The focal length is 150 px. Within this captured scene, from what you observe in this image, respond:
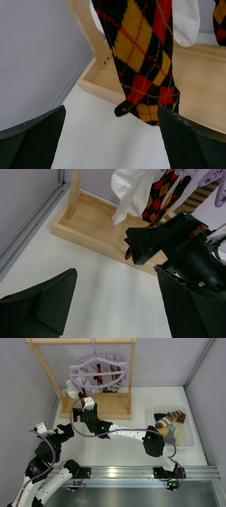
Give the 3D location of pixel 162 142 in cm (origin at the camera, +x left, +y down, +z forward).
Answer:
(-11.3, 13.4, 33.6)

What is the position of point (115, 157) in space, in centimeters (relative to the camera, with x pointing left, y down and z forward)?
(-0.6, 17.3, 34.6)

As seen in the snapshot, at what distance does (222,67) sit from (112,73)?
307 mm

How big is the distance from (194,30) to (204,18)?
0.24m

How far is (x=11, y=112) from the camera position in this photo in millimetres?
421

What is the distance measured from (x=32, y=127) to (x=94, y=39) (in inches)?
13.98

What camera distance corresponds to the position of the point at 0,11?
1.120ft

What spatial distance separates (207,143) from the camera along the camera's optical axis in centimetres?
7.1

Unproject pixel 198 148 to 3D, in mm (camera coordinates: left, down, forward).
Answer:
(-46, 35, 78)

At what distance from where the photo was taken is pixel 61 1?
46.1 centimetres

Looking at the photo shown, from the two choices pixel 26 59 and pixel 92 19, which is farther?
pixel 26 59

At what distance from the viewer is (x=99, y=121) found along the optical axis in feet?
1.35

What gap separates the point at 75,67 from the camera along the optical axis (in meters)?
0.58

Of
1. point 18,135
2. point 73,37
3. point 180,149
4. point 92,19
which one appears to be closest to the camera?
point 18,135

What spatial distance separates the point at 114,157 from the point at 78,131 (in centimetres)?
12.3

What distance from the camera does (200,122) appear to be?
1.095 ft

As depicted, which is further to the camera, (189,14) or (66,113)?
(66,113)

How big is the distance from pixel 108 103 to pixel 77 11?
0.813 feet

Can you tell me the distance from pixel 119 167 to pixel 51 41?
407mm

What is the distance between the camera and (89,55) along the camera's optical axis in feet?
1.93

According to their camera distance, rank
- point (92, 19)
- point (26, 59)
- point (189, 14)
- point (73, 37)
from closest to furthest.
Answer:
point (189, 14)
point (92, 19)
point (26, 59)
point (73, 37)

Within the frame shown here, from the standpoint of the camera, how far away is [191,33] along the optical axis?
0.988 feet

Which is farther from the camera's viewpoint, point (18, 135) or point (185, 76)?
point (185, 76)
